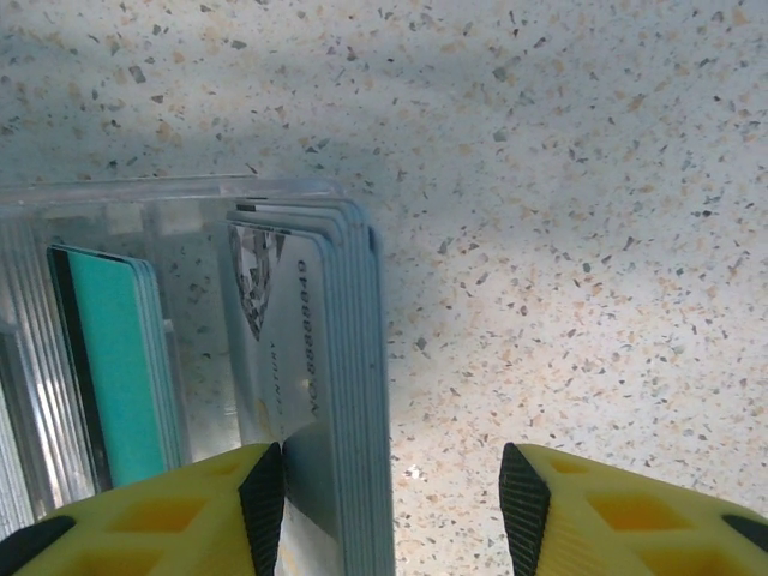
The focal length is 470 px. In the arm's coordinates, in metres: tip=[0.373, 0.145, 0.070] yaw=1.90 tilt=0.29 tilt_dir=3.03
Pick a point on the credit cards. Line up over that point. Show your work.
Credit cards: at (318, 384)
Going straight down, the gripper lands at: (392, 467)
Offset right in the image ≈ -0.013 m
Offset up in the image ≈ 0.023 m
Image right, in the arm's axes = (cos(yaw), sin(yaw)) = (cos(1.90), sin(1.90)) = (-0.323, 0.946)
Image up, in the arm's axes = (-sin(yaw), cos(yaw)) = (-0.946, -0.323)
Move = offset right × image right + offset up × image up = -0.013 × (-0.323, 0.946) + 0.023 × (-0.946, -0.323) = (-0.018, -0.020) m
Target = tip + move = (0.373, 0.145) + (-0.018, -0.020) = (0.355, 0.125) m
Length of the move = √((-0.018)² + (-0.020)²) = 0.027 m
Lined up to begin with (within 0.02 m)? 0.027 ≥ 0.02, so no
